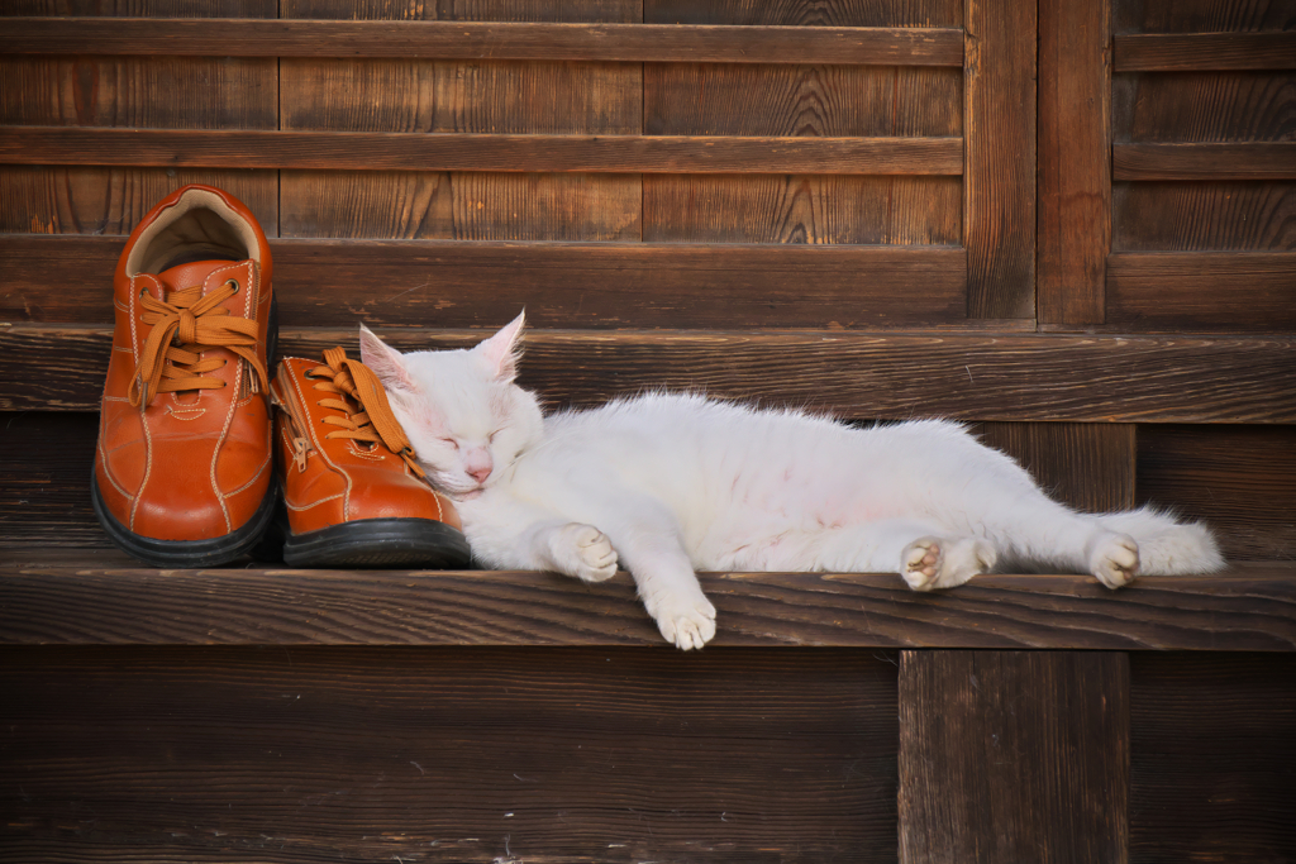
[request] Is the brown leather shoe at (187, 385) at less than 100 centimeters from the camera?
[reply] yes
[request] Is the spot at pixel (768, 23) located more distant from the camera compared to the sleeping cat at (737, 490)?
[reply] yes
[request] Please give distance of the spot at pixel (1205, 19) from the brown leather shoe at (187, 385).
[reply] The spot at pixel (1205, 19) and the brown leather shoe at (187, 385) are 80.5 centimeters apart.
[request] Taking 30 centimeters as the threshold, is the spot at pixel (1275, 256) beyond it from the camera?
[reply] yes
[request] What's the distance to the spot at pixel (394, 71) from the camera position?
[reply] The spot at pixel (394, 71) appears at a camera distance of 74.6 centimeters.
